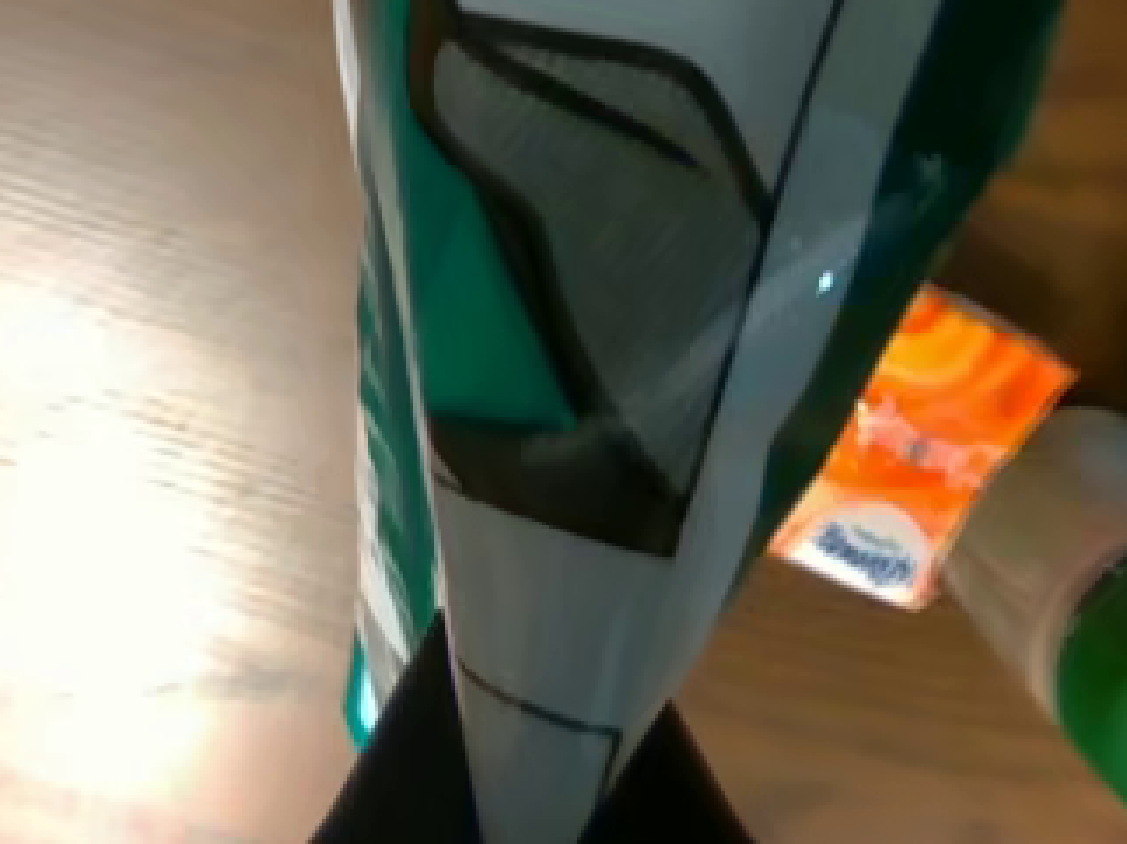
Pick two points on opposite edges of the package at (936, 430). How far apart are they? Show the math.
Real size ≈ 7.1 cm
Opposite edges: (842, 582), (1001, 326)
Size in the image = √((1001 - 842)² + (582 - 326)²) = 301 px
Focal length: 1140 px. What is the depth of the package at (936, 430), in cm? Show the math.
Depth = focal length · real size / size in the image = 1140 · 7.1 / 301 = 26.9 cm
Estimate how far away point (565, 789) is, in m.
0.06
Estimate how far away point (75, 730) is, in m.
0.30
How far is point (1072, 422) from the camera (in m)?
0.29
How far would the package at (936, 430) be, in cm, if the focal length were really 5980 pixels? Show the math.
Depth = focal length · real size / size in the image = 5980 · 7.1 / 301 = 141.1 cm
